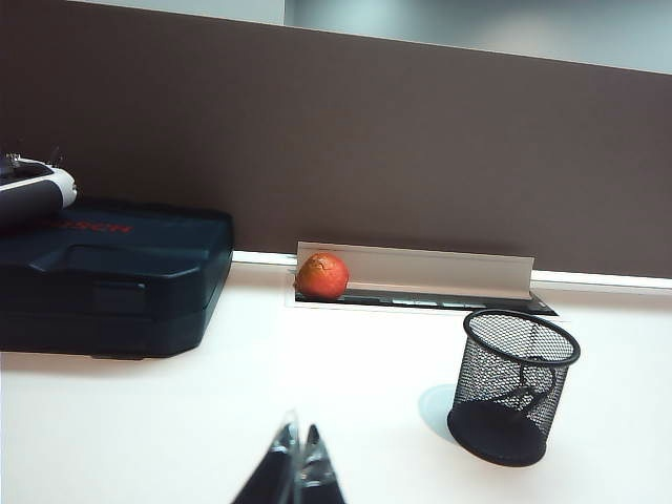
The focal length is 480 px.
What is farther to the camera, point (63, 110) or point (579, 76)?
point (579, 76)

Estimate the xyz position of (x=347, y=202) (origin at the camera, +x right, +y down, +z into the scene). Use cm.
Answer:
(0.3, -7.8, 71.8)

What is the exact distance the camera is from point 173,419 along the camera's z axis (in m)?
0.390

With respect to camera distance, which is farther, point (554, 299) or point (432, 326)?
point (554, 299)

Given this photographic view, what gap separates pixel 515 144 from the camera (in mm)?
711

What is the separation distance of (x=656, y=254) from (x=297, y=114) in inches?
24.90

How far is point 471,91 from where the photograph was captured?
2.225ft

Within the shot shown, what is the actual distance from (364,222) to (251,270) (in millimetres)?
189

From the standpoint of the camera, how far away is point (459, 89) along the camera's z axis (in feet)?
2.216

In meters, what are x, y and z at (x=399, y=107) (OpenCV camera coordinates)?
(0.077, -0.207, 0.677)

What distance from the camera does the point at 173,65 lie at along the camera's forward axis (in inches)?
24.87

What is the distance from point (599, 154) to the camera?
2.392 feet

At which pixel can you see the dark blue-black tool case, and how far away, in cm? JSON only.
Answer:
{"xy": [111, 273], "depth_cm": 44.0}

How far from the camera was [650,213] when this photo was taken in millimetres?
772

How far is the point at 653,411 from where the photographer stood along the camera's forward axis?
18.62 inches

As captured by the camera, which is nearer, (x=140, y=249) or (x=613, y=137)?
(x=140, y=249)

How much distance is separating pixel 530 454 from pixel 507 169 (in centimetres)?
45.5

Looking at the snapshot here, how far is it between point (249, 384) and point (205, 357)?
2.64 inches
